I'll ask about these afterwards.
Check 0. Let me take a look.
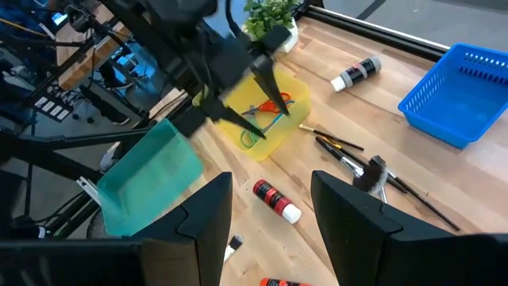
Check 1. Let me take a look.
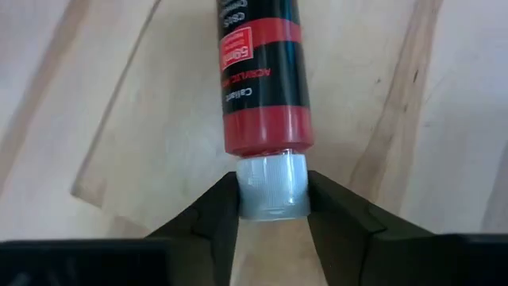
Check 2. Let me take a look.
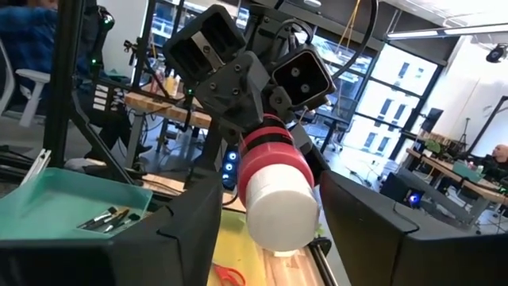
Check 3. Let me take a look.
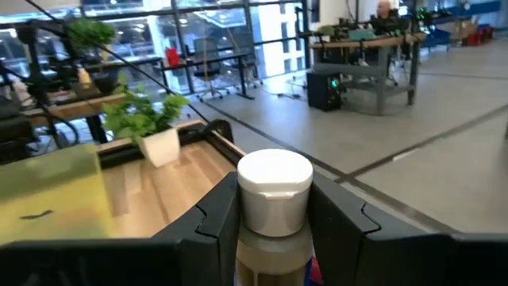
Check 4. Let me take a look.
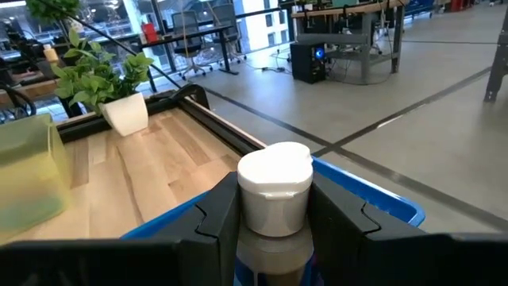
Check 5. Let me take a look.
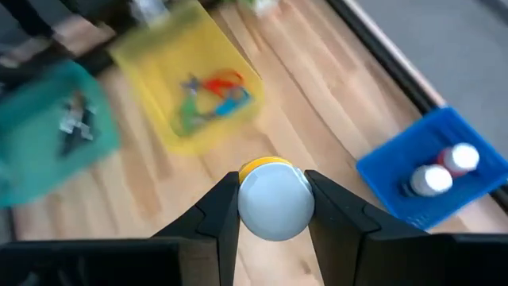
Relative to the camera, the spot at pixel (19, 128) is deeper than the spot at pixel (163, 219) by 4.1 inches.
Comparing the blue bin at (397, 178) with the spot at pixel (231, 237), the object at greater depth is the blue bin at (397, 178).
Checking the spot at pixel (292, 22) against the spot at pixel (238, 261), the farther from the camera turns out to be the spot at pixel (292, 22).
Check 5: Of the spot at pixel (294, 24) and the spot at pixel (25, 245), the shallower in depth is the spot at pixel (25, 245).
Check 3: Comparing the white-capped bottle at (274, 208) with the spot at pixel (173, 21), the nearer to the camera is the white-capped bottle at (274, 208).
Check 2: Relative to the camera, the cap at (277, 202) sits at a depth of 3.4 inches.
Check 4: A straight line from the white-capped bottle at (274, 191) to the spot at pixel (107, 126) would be 21.2 inches long.
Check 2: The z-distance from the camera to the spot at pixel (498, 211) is 109.2 inches.
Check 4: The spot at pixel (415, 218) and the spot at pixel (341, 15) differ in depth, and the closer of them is the spot at pixel (415, 218).
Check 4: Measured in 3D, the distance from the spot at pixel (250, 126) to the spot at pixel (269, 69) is 83.0 inches.
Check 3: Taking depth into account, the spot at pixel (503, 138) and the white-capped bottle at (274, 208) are 111.1 inches apart.
